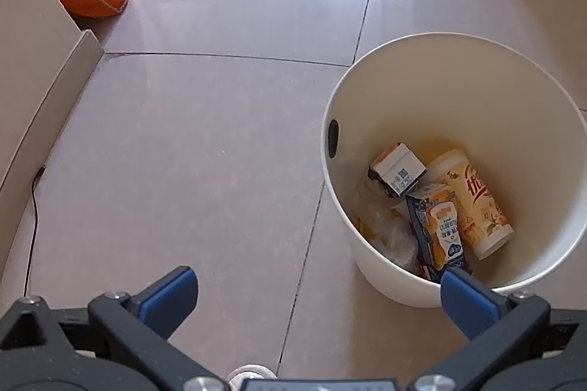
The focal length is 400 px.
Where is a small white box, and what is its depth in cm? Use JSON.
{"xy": [398, 169], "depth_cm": 40.1}
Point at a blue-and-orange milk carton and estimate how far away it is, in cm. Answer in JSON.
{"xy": [438, 230], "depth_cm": 40.9}
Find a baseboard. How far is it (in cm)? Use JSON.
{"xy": [60, 98], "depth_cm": 66.8}
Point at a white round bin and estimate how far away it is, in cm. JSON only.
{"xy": [462, 77], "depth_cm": 37.5}
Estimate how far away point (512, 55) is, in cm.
32.9
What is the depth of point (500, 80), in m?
0.36
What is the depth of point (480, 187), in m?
0.44
